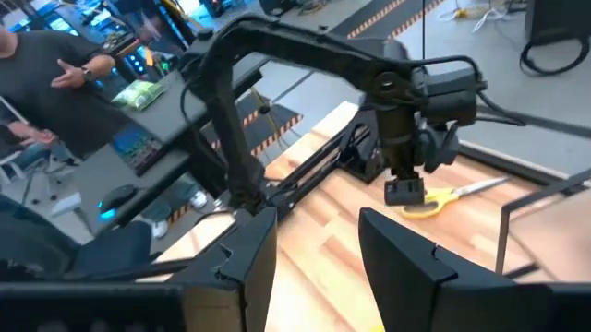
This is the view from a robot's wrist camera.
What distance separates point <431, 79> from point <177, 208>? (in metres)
Around 2.356 m, point to point.
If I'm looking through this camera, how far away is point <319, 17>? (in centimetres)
Approximately 419.1 cm.
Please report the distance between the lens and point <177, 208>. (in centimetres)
It's roughly 243.1 cm from the lens.
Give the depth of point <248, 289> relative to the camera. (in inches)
2.5 in, roughly.
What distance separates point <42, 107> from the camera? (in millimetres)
I'd estimate 1282 mm.
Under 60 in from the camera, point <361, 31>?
No
